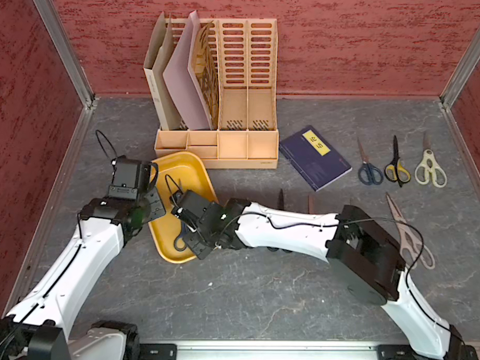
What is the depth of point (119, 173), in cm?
66.4
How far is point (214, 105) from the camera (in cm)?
109.5
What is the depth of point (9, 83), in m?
0.874
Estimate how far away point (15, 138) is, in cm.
89.5
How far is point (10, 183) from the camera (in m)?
0.882
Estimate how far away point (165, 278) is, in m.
0.867
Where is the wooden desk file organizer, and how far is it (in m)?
(244, 134), 1.022 m
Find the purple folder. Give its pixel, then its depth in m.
(177, 75), 0.957 m
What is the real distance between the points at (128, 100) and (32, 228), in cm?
46.5
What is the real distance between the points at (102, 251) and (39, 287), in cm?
9.0
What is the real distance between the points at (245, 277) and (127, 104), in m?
0.670
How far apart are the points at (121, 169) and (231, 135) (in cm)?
40.2
